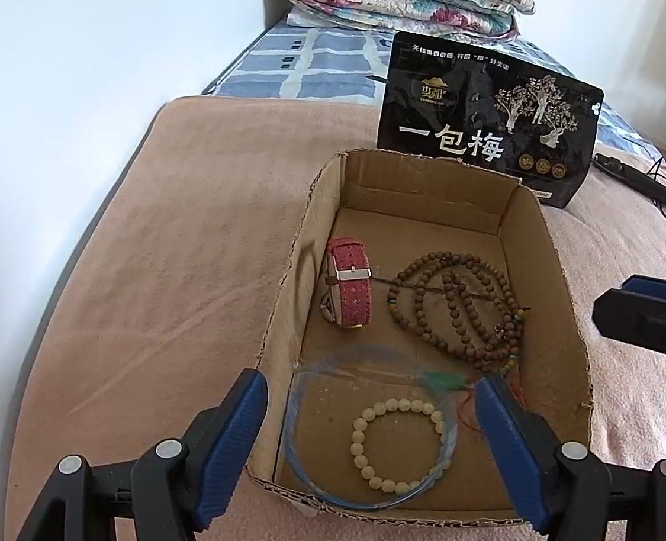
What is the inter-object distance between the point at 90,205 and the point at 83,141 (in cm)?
6.8

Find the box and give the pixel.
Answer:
(568, 287)

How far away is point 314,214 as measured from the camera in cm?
25.2

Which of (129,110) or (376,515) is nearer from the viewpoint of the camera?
(376,515)

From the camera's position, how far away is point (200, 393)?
8.51 inches

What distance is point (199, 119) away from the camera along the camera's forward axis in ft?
1.388

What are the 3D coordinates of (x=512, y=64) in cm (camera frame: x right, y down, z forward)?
(16.8, -20.3, 28.3)

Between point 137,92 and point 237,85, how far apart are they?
0.778 ft

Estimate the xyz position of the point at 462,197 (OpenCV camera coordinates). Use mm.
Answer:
(113, -65, 304)

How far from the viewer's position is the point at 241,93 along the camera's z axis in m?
0.541

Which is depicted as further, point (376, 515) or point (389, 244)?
point (389, 244)

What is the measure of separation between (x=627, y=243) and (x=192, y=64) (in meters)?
0.688

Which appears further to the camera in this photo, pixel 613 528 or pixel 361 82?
pixel 361 82

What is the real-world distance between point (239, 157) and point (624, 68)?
1.952 metres

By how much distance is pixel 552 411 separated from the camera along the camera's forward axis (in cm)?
17.9

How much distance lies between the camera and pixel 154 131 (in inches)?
15.86

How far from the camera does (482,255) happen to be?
29.8 cm

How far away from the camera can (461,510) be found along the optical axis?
16.8cm
